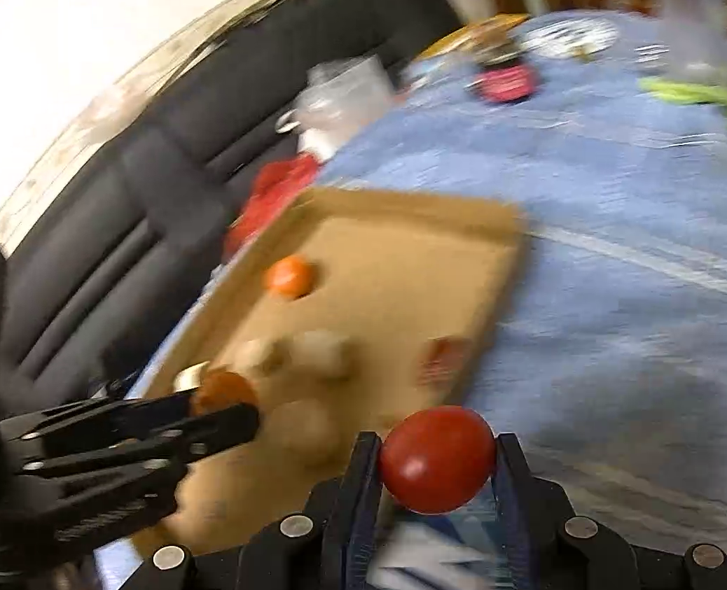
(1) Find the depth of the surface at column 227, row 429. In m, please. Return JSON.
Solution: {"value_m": 0.181}
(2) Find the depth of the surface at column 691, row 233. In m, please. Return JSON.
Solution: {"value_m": 0.211}
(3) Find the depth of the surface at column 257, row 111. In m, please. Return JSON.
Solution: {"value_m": 1.018}
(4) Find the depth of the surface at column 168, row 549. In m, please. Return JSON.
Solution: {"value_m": 0.067}
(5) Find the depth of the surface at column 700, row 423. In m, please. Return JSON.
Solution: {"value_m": 0.151}
